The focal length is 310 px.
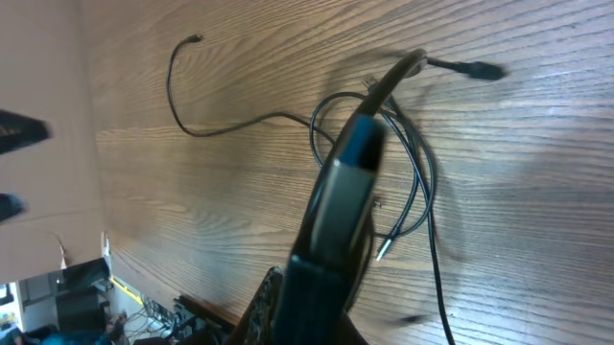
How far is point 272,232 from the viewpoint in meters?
0.475

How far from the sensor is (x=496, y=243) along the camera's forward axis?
0.288 meters

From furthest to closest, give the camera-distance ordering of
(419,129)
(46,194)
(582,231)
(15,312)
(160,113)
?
(15,312), (46,194), (160,113), (419,129), (582,231)

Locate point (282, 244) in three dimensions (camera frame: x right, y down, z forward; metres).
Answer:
(-0.033, 0.110, 0.465)

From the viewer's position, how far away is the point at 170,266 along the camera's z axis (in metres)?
0.697

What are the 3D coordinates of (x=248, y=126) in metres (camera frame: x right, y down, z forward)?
(-0.085, -0.068, 0.480)

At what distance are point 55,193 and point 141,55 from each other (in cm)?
47.5

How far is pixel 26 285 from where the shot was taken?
319.3 cm

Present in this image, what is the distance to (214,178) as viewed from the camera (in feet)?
1.811

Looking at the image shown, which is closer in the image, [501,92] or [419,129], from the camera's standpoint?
[501,92]

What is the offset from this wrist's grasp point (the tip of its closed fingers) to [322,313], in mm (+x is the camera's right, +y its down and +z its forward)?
(4, -5, -29)

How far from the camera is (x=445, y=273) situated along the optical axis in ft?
1.050

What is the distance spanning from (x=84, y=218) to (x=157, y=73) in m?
0.536

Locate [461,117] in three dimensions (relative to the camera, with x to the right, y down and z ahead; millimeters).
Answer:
(149, -51, 293)

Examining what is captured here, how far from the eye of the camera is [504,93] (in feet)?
0.884

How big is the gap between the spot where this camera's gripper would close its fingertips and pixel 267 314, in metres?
0.030

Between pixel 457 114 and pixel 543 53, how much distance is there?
0.078 m

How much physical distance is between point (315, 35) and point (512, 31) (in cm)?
21.1

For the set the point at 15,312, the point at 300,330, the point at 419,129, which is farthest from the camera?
the point at 15,312

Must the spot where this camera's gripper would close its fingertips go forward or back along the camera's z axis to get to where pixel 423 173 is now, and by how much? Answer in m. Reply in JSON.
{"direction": "forward", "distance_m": 0.227}

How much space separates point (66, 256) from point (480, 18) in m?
1.075

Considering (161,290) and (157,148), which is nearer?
(157,148)

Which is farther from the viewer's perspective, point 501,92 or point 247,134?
point 247,134

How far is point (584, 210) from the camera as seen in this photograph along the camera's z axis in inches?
9.66

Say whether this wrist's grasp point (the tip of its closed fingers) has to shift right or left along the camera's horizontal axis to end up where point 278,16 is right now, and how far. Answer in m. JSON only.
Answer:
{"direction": "left", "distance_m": 0.034}

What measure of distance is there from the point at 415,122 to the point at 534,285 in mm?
182

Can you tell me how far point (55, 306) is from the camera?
333.5 centimetres
